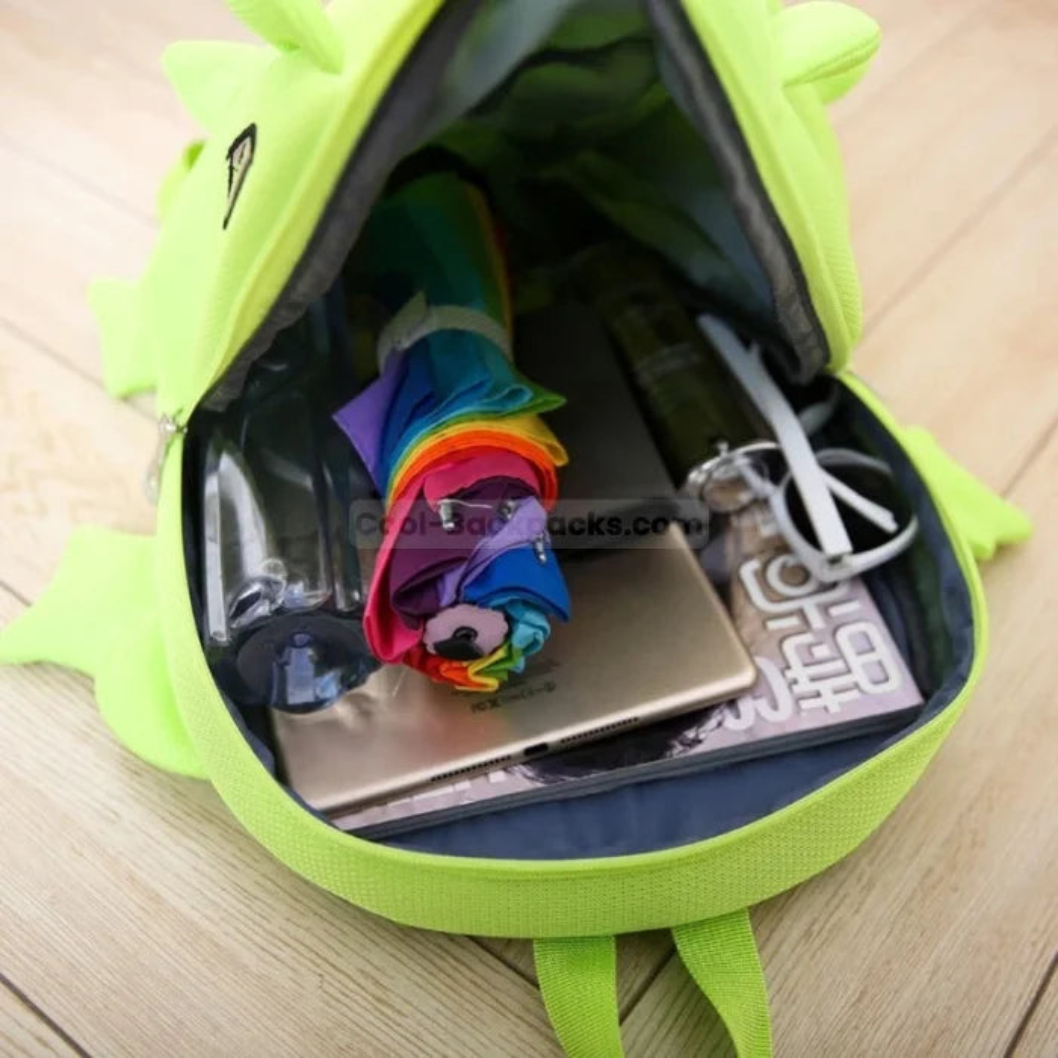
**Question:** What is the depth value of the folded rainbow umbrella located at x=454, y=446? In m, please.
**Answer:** about 0.472m

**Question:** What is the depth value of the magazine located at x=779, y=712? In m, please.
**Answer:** about 0.502m

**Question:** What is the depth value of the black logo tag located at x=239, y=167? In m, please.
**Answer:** about 0.464m

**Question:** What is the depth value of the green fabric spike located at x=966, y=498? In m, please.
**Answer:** about 0.557m

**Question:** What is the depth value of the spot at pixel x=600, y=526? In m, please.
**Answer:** about 0.518m

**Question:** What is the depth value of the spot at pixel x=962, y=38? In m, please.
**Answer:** about 0.743m

